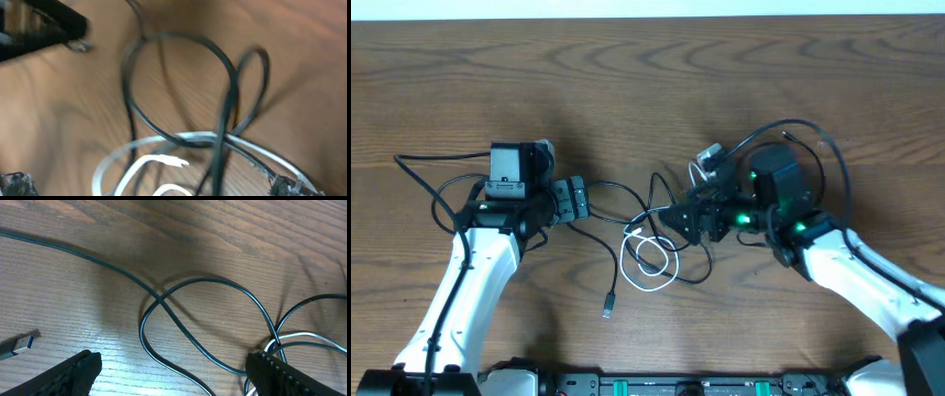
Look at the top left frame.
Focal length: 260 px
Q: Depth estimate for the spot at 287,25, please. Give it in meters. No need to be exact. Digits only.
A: 0.23
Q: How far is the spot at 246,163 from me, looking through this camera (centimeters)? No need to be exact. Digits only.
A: 20
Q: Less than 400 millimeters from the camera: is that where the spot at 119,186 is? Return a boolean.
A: true
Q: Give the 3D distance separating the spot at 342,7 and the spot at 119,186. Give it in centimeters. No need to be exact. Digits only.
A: 24
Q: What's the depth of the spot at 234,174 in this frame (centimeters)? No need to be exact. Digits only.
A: 20
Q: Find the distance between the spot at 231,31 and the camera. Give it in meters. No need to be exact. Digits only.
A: 0.25
